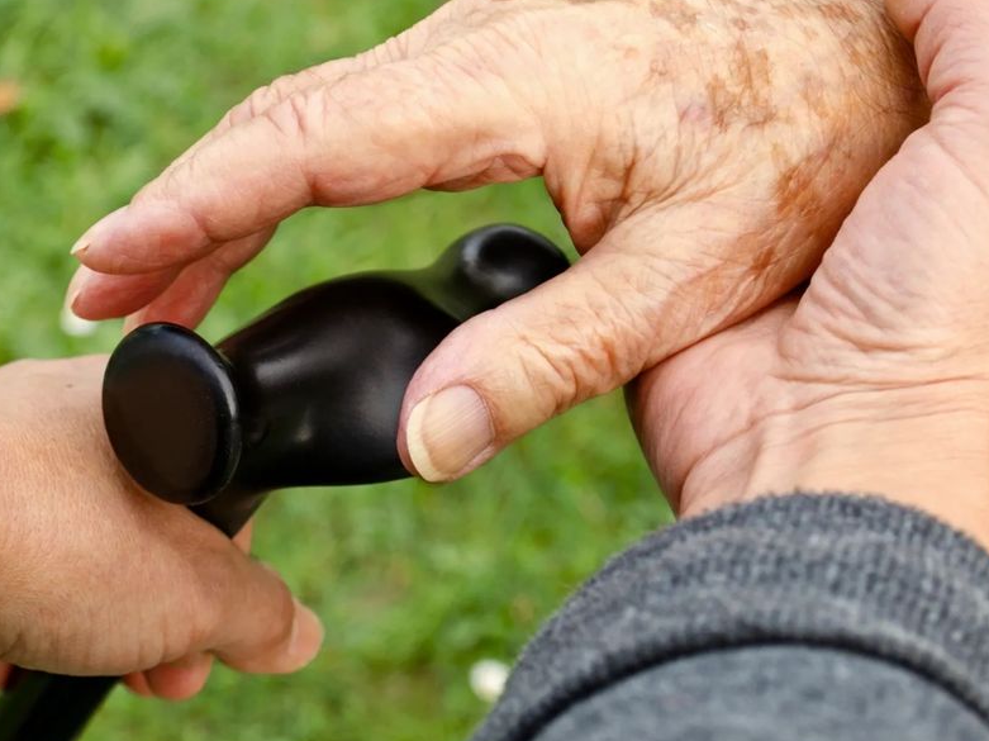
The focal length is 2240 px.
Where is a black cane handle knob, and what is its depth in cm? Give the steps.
Pixel: (303, 380)
Edge pixels: (124, 464), (561, 253)
Apparent size = √((561 - 124)² + (464 - 253)²) = 485 px
True size ≈ 9.5 cm
Depth = focal length · true size / apparent size = 2240 · 9.5 / 485 = 43.9 cm
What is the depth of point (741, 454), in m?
0.46
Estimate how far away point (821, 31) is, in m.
0.50
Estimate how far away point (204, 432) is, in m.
0.43
